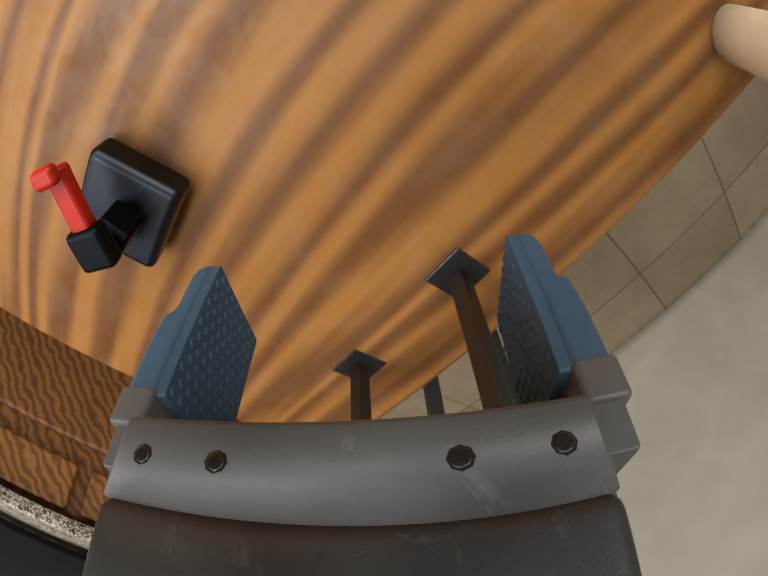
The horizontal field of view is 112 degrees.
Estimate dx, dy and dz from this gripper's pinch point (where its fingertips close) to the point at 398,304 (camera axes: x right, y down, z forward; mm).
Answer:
(21, 15, 271)

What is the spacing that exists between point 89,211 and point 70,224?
1.8cm

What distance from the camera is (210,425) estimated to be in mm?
68

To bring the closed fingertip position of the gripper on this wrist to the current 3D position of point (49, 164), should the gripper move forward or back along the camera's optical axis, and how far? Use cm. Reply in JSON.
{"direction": "forward", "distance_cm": 4.7}

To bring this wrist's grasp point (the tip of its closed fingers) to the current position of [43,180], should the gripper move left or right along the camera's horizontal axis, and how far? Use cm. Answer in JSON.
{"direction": "left", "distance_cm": 21.2}

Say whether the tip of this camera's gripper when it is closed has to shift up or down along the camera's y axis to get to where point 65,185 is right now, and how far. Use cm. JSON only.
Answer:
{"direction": "up", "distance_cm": 7.1}

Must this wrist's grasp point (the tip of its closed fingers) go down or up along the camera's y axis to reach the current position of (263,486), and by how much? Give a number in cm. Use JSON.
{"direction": "down", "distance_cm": 3.1}

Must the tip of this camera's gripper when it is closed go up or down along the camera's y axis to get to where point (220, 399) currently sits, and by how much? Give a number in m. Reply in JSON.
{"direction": "down", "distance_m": 0.032}

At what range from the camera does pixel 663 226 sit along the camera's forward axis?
130.1cm

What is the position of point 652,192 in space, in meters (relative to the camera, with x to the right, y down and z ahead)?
(1.002, -0.356, 1.198)

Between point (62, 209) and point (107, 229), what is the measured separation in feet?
0.127

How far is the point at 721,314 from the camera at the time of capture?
1.357 m

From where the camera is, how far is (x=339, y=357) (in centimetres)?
45.2

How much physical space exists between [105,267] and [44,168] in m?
0.088

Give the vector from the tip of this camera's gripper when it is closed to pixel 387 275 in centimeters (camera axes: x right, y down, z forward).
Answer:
(1.0, -1.4, 24.5)

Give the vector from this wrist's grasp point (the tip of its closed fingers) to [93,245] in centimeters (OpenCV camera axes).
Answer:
(-19.9, -3.2, 9.2)

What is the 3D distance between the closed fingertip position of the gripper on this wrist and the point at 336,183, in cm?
20.1

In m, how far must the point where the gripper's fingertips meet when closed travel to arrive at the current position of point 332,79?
0.198

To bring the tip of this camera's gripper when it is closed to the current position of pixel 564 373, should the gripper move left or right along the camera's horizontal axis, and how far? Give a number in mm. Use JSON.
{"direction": "right", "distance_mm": 45}

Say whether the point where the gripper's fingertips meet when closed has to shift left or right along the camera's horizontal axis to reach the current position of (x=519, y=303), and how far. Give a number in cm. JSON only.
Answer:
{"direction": "right", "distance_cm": 4.4}
